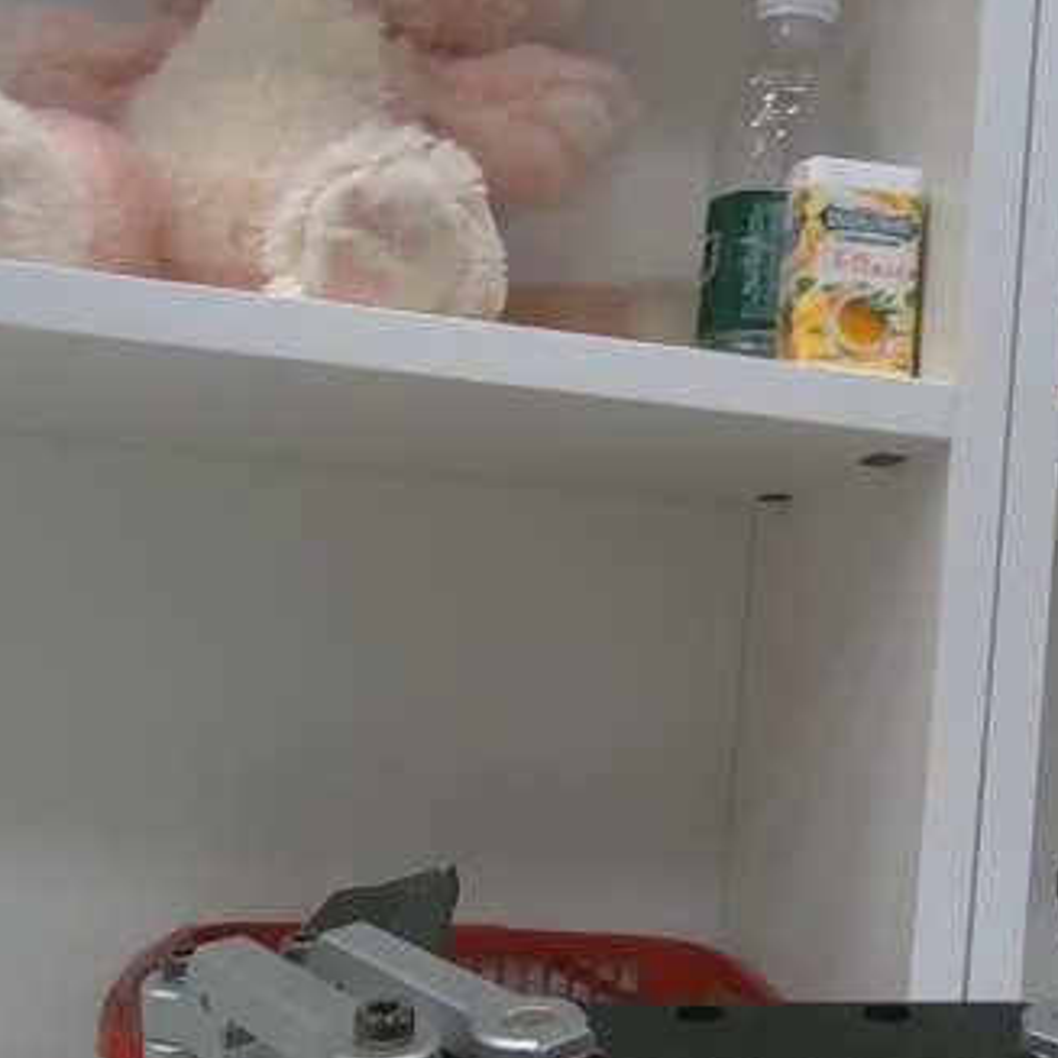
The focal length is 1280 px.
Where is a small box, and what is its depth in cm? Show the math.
Location: (855, 211)
Edges: (788, 262), (920, 270)
Size in the image = √((920 − 788)² + (270 − 262)²) = 132 px
Real size ≈ 4.5 cm
Distance = focal length × real size ÷ size in the image = 1280 × 4.5 ÷ 132 = 43.6 cm
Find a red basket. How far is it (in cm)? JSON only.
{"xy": [574, 965], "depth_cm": 60.3}
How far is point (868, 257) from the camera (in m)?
0.43
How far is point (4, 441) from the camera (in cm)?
55.4
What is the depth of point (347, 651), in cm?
58.8
